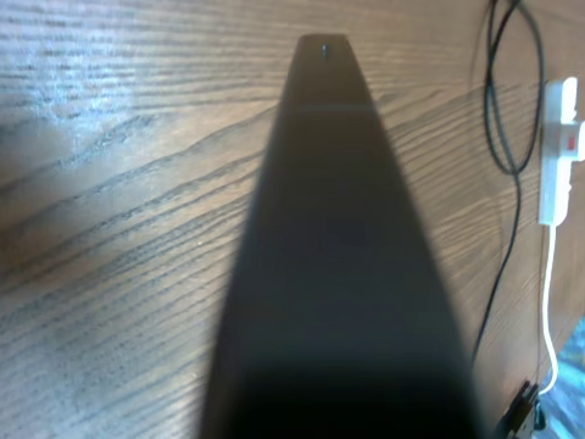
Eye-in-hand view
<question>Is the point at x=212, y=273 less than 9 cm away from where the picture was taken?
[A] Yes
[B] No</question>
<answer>B</answer>
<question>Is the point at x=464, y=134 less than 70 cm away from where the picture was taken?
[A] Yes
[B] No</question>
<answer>A</answer>
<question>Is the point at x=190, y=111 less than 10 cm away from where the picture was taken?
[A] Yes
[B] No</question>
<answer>B</answer>
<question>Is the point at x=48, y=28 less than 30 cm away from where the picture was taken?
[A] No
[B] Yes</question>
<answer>B</answer>
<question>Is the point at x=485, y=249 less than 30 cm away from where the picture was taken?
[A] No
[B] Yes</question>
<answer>A</answer>
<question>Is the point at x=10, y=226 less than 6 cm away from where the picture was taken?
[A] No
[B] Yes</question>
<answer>A</answer>
